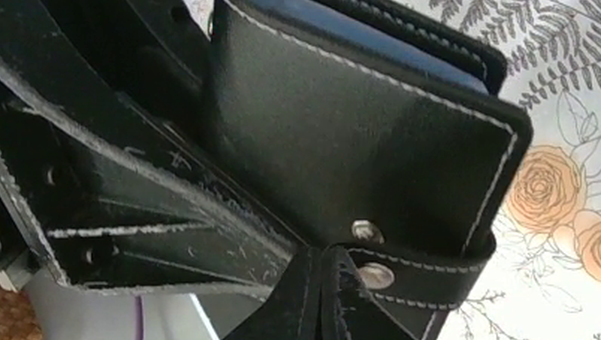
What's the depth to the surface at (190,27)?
0.188 m
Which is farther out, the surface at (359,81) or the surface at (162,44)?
The surface at (162,44)
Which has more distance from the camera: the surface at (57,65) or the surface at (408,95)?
The surface at (57,65)
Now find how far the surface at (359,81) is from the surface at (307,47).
0.013 m
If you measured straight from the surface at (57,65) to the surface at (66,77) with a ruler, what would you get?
0.003 m
